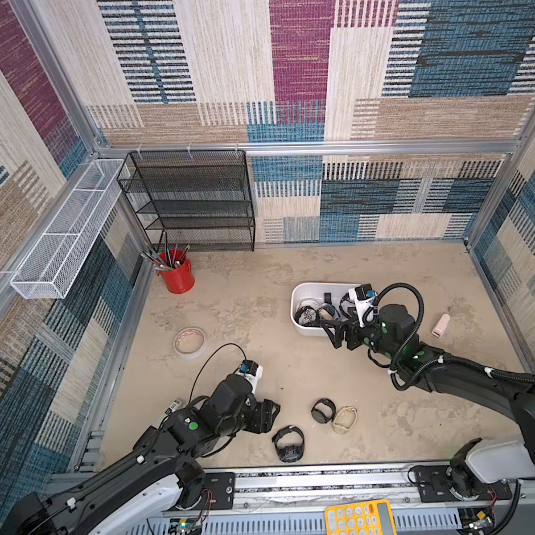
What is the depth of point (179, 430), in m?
0.582
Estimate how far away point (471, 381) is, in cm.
54.7
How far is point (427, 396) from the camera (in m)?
0.884
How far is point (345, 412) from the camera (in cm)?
85.4
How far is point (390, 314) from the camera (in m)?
0.680
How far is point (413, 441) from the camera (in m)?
0.824
